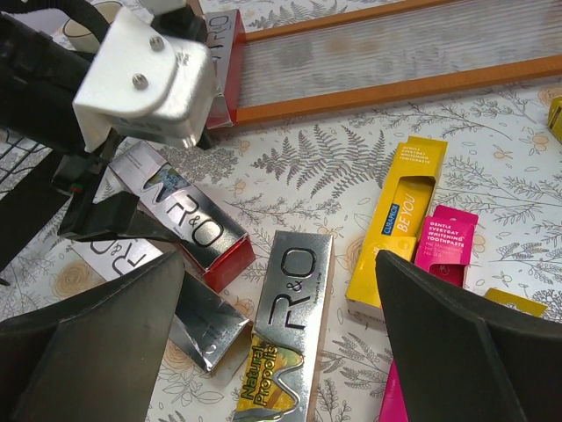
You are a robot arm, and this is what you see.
[request] Pick the silver carton at pixel (279,381) as your reference: is the yellow carton at pixel (410,184) to the left or to the right in the frame?
1) right
2) left
[reply] 1
[request] Is advancing the gripper 200 millimeters too little to take its fingertips up to the yellow carton at pixel (410,184)?
1) No
2) Yes
[reply] 1
[request] To get to the yellow carton at pixel (410,184), what vertical direction in the photo does the silver carton at pixel (279,381) need to move in?
1) down
2) up
[reply] 2
